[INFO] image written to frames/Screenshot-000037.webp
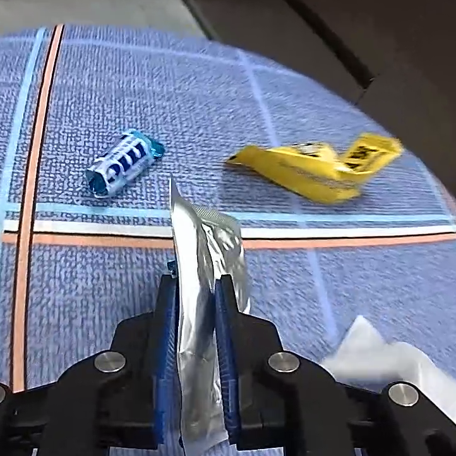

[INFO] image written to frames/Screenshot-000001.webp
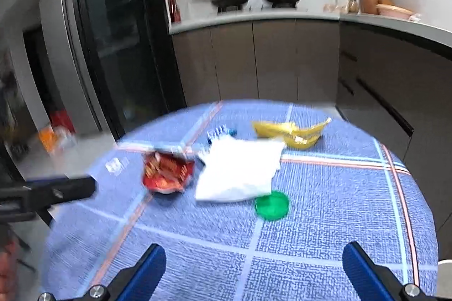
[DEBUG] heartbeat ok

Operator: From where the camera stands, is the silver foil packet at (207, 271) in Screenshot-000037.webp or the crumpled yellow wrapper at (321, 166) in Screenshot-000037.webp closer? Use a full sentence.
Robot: Between the crumpled yellow wrapper at (321, 166) in Screenshot-000037.webp and the silver foil packet at (207, 271) in Screenshot-000037.webp, the nearer to the camera turns out to be the silver foil packet.
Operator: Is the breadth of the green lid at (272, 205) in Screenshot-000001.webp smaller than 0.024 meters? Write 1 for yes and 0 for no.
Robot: 0
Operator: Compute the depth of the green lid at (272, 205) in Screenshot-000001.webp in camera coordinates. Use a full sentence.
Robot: The green lid at (272, 205) in Screenshot-000001.webp has a depth from the camera of 0.240 meters.
